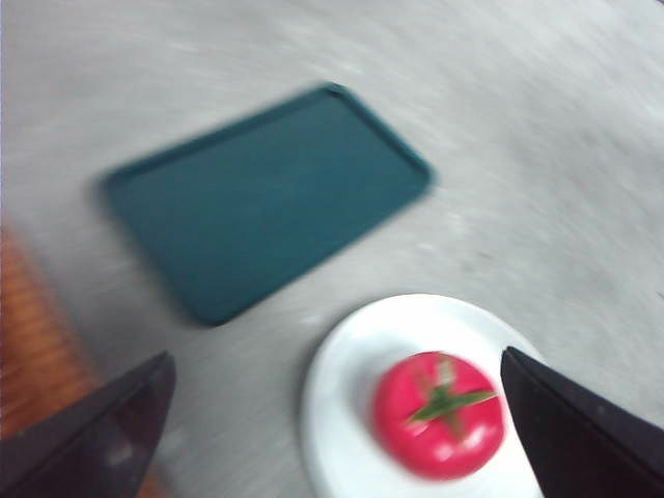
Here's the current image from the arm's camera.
To face the tomato at [437, 412] head-on, the arm should shift in its camera frame down.
Moving straight along its axis, the tool tip reaches the level of the tomato at [437, 412] after 11.9 centimeters.
For alignment with the tomato at [437, 412], the direction of travel is right.
